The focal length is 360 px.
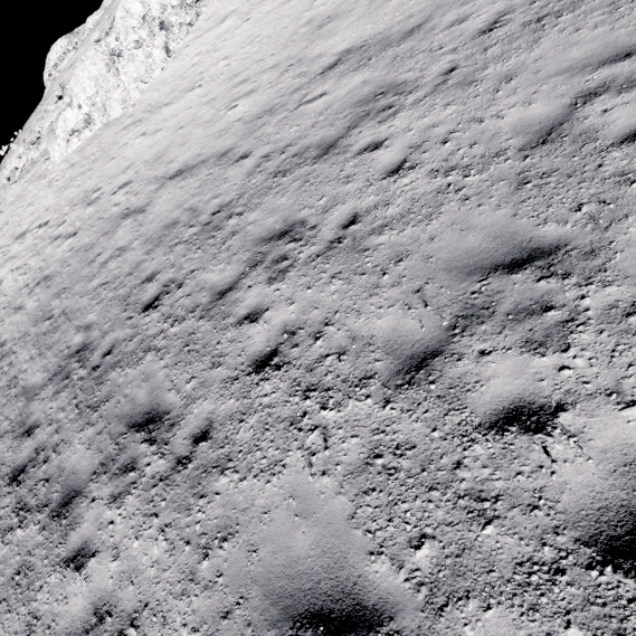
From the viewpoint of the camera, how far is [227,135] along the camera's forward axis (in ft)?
37.0

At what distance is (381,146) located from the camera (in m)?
7.00

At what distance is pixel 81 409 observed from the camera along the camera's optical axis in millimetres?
6935

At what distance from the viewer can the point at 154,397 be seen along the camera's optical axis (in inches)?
235

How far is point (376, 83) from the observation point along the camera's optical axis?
8.52 meters

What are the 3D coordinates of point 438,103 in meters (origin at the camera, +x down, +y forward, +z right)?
(-4.05, 6.94, 2.28)

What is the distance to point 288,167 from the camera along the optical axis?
835 cm

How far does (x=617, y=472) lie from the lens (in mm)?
2724

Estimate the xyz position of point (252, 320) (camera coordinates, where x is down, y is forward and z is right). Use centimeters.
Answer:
(5, 590, -109)

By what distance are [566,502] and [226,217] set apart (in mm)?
7981

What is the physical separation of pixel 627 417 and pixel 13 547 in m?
8.43

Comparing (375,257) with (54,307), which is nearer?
(375,257)

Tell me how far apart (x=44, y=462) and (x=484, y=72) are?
1096cm

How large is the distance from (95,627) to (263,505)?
248 centimetres

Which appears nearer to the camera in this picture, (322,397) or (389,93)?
(322,397)

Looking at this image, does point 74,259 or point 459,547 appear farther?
point 74,259

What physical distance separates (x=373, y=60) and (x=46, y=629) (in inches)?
488

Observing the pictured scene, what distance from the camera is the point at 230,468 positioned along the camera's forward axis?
441 cm

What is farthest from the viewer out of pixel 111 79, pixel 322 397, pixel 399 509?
pixel 111 79

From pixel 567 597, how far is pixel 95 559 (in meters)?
5.29

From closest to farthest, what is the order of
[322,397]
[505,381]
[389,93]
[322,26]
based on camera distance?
[505,381]
[322,397]
[389,93]
[322,26]

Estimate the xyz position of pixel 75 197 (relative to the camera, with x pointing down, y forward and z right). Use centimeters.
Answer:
(-528, 1584, -1068)

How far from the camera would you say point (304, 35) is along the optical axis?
40.0 feet
